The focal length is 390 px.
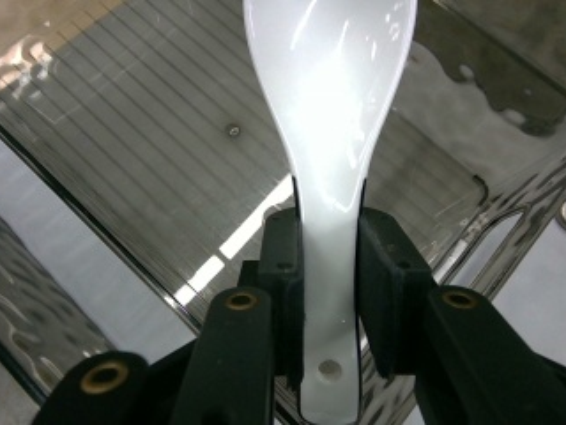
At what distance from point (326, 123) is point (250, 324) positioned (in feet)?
0.175

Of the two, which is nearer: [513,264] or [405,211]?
[513,264]

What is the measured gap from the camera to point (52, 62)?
0.723 ft

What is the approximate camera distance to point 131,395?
0.177ft

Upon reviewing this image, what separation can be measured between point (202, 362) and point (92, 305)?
15.5 centimetres

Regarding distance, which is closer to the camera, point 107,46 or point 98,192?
point 98,192

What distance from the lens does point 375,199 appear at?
8.04 inches

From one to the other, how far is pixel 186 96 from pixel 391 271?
0.586 ft

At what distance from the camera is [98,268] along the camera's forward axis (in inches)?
7.56

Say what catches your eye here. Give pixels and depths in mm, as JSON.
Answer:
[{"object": "white spoon", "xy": [328, 114], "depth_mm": 94}]

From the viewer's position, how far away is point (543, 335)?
190 millimetres

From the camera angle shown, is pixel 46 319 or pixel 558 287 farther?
pixel 558 287

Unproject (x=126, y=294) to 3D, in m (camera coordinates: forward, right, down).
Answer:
(0.189, -0.076, 0.040)

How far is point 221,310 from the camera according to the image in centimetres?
6.8

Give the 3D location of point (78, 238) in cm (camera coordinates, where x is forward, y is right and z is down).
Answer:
(19.6, -10.3, 1.3)

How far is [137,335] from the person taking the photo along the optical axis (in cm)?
18.4

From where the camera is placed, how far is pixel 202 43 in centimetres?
22.7

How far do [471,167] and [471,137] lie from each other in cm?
1.7
